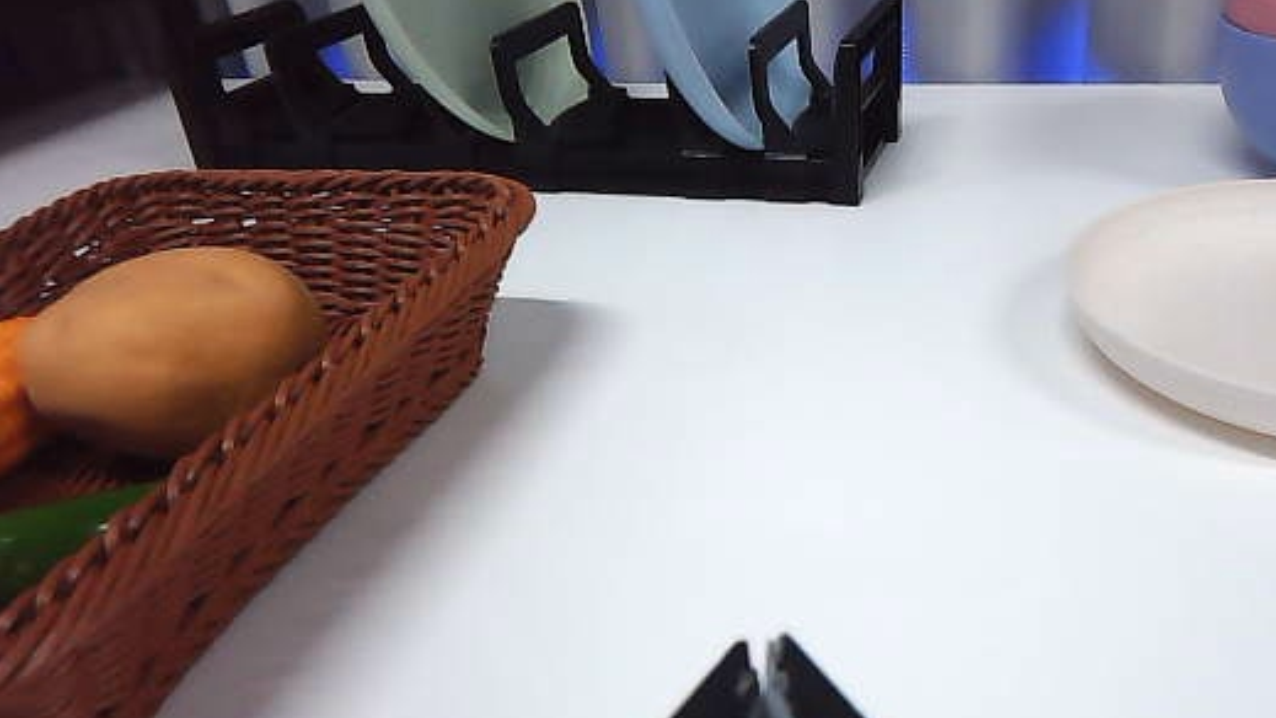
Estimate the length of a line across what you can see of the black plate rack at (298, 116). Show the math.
Real size ≈ 40.3 cm
Edge pixels: (178, 106), (898, 98)
Size in pixels = √((898 - 178)² + (106 - 98)²) = 720 px
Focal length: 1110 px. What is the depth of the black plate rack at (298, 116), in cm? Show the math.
Depth = focal length · real size / size in pixels = 1110 · 40.3 / 720 = 62.1 cm
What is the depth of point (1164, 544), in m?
0.318
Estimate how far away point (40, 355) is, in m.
0.316
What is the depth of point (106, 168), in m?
0.681
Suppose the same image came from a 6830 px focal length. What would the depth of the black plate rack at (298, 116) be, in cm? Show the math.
Depth = focal length · real size / size in pixels = 6830 · 40.3 / 720 = 382.3 cm
